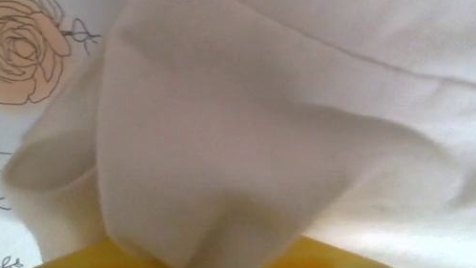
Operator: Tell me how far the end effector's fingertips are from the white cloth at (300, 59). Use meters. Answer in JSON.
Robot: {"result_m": 0.049}
